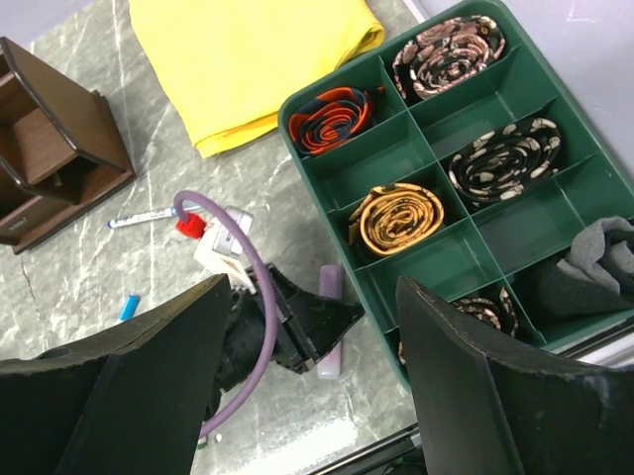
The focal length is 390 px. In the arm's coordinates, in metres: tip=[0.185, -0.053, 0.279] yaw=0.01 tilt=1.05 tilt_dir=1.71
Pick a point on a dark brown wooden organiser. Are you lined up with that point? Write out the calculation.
Dark brown wooden organiser: at (64, 160)
Spot straight below the gripper: (379, 292)
Gap right in the picture ≈ -0.334 m
Gap up in the picture ≈ 0.142 m
Picture right, in the arm's axes = (cos(yaw), sin(yaw)) = (cos(0.01), sin(0.01)) = (1.000, 0.010)
Picture up, in the arm's axes = (-sin(yaw), cos(yaw)) = (-0.010, 1.000)
Move = gap right × picture right + gap up × picture up = -0.334 × (1.000, 0.010) + 0.142 × (-0.010, 1.000) = (-0.335, 0.139) m
New position = tip + move = (0.185, -0.053) + (-0.335, 0.139) = (-0.150, 0.086) m
Distance to move = √((-0.335)² + 0.139²) = 0.363 m
Lined up (within 0.02 m)? 0.363 ≥ 0.02, so no
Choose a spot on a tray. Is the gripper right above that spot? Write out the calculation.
Tray: at (482, 249)
Spot straight below the gripper: (379, 292)
Gap right in the picture ≈ 0.100 m
Gap up in the picture ≈ 0.038 m
Picture right, in the arm's axes = (cos(yaw), sin(yaw)) = (cos(0.01), sin(0.01)) = (1.000, 0.010)
Picture up, in the arm's axes = (-sin(yaw), cos(yaw)) = (-0.010, 1.000)
Move = gap right × picture right + gap up × picture up = 0.100 × (1.000, 0.010) + 0.038 × (-0.010, 1.000) = (0.100, 0.039) m
New position = tip + move = (0.185, -0.053) + (0.100, 0.039) = (0.285, -0.014) m
Distance to move = √(0.100² + 0.039²) = 0.107 m
Lined up (within 0.02 m)? 0.107 ≥ 0.02, so no
